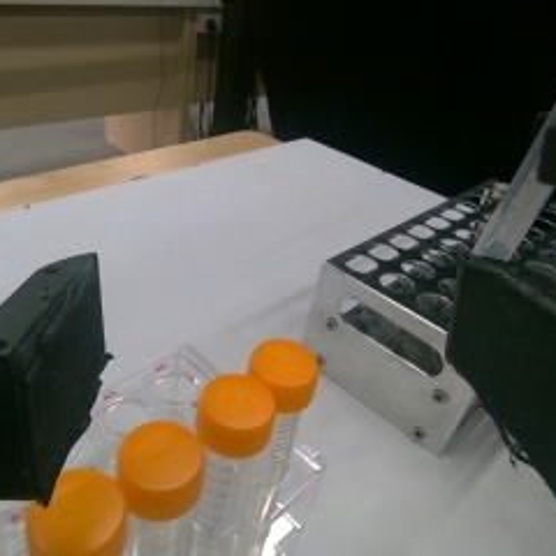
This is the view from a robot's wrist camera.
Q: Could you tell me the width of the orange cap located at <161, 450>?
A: Probably around 19 millimetres.
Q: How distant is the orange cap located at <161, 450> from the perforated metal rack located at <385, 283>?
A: That's roughly 192 millimetres.
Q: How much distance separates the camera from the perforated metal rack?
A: The camera is 275 millimetres from the perforated metal rack.
